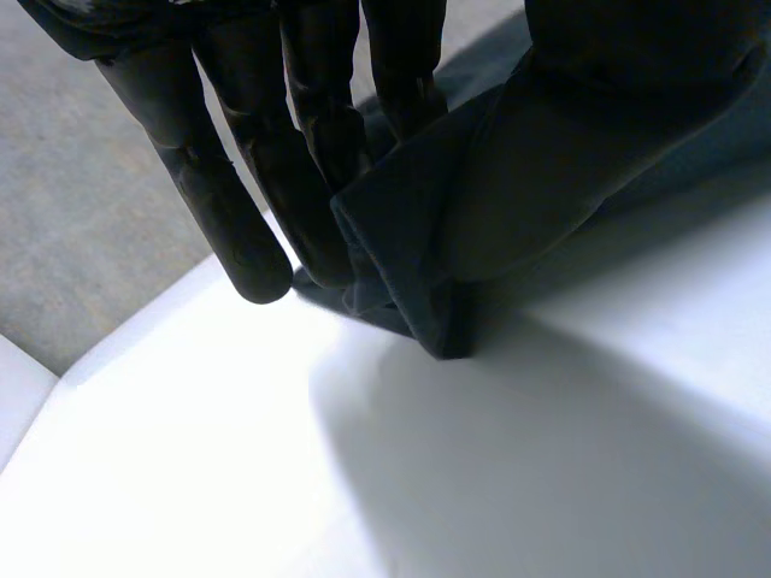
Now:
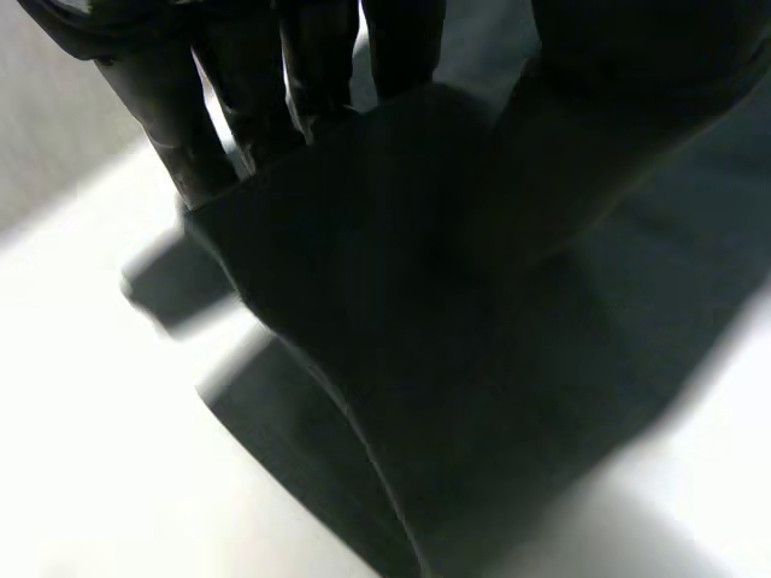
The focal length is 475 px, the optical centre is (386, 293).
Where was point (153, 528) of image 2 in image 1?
out of view
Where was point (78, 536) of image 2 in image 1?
out of view
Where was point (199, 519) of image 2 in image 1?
out of view
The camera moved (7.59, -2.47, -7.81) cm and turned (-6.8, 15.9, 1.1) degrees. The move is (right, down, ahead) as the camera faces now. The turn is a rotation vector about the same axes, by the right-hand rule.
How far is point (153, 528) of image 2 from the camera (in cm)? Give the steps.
Same point in image 1: out of view, so can't triangulate
Depth ≈ 29.6 cm
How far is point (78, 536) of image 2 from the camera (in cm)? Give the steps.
Same point in image 1: out of view, so can't triangulate
Depth ≈ 30.3 cm
